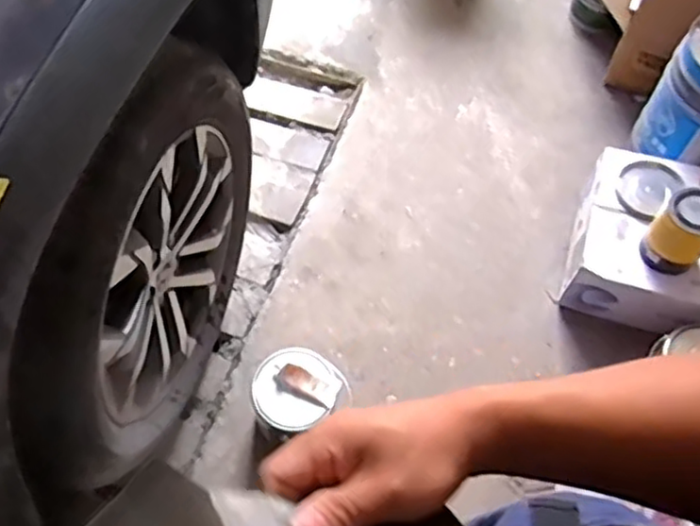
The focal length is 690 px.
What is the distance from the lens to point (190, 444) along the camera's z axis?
1.372 metres

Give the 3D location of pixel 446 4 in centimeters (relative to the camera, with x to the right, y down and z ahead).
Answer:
(28.0, -75.6, 207.4)

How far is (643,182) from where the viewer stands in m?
1.535

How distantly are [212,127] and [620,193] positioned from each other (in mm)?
874

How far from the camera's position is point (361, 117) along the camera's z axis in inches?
70.36

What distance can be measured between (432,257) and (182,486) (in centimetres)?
130.2

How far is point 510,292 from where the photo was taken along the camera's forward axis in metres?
1.518

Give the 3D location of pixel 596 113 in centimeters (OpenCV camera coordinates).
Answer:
(59.8, -36.1, 173.8)

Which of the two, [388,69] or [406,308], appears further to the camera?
[388,69]

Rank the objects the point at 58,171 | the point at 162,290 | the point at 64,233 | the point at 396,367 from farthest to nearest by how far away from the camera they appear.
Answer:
the point at 396,367, the point at 162,290, the point at 64,233, the point at 58,171

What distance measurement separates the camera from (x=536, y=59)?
74.31 inches

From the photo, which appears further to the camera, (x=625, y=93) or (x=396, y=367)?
(x=625, y=93)

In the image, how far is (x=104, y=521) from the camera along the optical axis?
0.313 metres

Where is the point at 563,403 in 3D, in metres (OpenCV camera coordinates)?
(0.111, 0.074, 0.365)

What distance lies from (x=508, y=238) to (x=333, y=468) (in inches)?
52.23

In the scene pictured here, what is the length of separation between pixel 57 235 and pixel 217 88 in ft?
1.322

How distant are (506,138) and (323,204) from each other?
0.512 meters

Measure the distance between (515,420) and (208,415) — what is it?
1.126m

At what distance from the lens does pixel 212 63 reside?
3.543ft

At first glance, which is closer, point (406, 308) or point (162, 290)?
point (162, 290)

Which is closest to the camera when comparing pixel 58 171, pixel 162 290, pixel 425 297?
pixel 58 171

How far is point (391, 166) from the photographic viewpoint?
1715mm

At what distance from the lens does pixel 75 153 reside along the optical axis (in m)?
0.679
